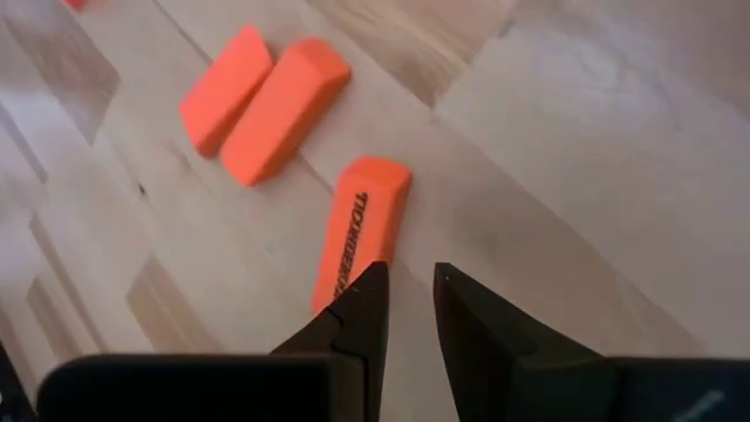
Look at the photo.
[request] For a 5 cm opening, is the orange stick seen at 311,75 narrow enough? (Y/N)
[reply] Y
